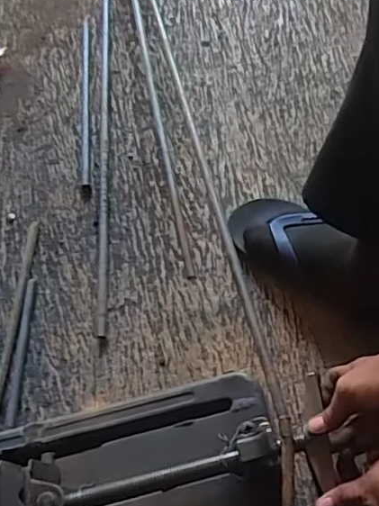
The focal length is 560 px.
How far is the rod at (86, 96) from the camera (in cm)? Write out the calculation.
Endpoints: (86, 20), (86, 192)
True span: about 26.3 cm
Span in pixels = 192 - 20 = 172 px
Distance = focal length * true span / span in pixels = 560 * 26.3 / 172 = 85.6 cm
